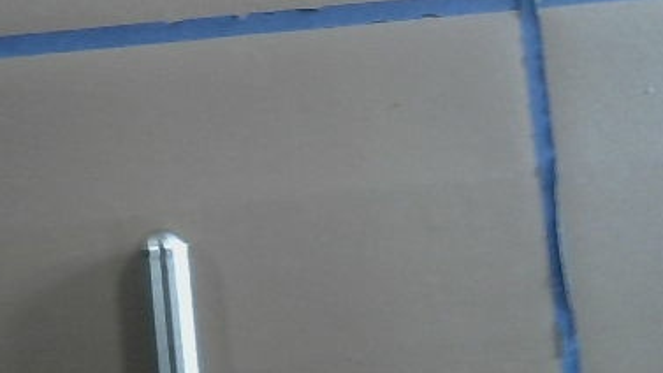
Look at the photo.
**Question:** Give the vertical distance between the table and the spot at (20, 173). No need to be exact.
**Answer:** 0 in

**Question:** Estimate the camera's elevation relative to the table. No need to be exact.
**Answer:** 14 in

